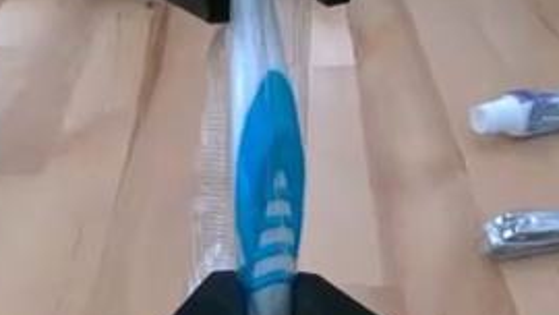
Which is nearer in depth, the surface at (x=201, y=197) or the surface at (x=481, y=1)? the surface at (x=201, y=197)
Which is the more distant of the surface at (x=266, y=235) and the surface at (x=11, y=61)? the surface at (x=11, y=61)
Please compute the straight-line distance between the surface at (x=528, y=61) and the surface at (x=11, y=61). 352 millimetres
